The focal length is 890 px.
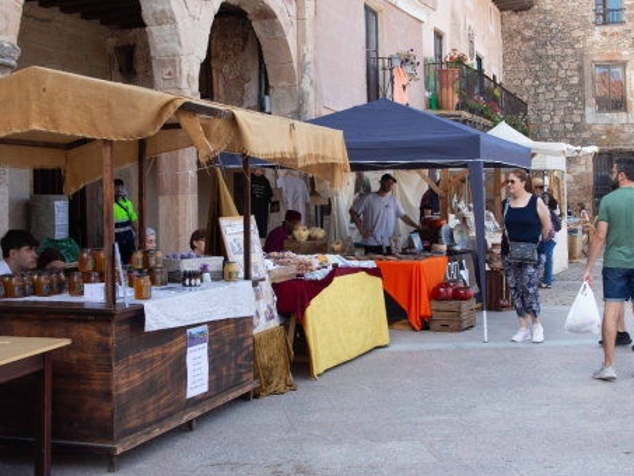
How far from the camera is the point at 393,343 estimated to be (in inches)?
348

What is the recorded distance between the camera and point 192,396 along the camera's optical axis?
548 centimetres

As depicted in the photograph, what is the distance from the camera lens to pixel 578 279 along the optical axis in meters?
15.8

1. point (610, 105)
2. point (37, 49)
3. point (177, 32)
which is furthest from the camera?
point (610, 105)

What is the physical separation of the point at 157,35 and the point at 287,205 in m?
3.96

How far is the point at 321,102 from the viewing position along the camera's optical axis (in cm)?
1386

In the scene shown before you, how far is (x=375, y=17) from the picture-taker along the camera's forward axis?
1648 centimetres

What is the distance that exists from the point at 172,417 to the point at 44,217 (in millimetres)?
7900

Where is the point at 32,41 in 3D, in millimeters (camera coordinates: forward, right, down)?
(12523, -4056, -2807)

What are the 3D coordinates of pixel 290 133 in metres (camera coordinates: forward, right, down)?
(6.58, -0.20, -0.78)

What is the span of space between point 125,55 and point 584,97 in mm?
20384

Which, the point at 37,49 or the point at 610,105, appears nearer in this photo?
the point at 37,49

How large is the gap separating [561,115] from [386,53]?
50.5ft

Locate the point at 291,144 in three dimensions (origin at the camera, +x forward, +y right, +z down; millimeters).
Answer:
(6584, -188, -694)

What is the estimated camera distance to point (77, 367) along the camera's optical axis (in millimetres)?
4718

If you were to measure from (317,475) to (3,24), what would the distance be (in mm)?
4943

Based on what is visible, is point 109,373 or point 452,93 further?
point 452,93

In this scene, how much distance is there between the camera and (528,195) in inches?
336

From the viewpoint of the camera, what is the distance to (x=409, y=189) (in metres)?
15.4

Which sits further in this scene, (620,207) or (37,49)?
(37,49)

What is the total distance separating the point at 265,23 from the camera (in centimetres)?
1285

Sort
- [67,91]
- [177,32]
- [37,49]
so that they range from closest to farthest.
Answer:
1. [67,91]
2. [177,32]
3. [37,49]

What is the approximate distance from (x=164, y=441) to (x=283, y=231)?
501cm
